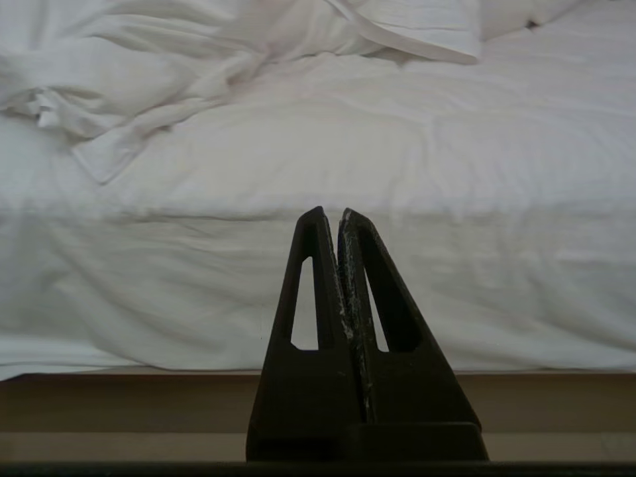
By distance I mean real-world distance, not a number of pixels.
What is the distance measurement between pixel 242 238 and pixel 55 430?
24.75 inches

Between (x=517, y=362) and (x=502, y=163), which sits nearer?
(x=502, y=163)

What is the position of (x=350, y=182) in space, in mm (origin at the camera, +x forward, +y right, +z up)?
(431, 31, 56)

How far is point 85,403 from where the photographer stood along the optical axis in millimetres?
746

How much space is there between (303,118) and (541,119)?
27.4 cm

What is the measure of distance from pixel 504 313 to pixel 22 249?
1.719 feet

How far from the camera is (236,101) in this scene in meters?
0.530

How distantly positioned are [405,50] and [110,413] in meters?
0.805

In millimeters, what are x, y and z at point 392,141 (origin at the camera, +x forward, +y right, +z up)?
(468, 80, 105)

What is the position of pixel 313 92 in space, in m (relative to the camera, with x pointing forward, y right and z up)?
(0.565, -0.007, 0.193)

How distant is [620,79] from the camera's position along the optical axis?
629mm

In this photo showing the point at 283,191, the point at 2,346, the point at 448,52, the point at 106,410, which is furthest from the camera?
the point at 106,410

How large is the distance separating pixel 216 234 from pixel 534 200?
0.319 meters

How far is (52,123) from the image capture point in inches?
15.59

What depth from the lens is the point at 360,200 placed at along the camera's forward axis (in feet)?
1.394

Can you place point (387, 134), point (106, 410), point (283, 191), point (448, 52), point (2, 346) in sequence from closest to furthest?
1. point (283, 191)
2. point (387, 134)
3. point (2, 346)
4. point (448, 52)
5. point (106, 410)

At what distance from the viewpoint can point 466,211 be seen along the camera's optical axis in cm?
42.6

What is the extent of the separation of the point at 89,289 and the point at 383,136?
1.209ft

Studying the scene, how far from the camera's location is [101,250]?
44.2 centimetres

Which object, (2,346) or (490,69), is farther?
(490,69)

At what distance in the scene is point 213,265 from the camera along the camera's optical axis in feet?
1.491

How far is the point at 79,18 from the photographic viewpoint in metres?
0.439

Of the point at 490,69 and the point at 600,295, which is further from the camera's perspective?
the point at 490,69
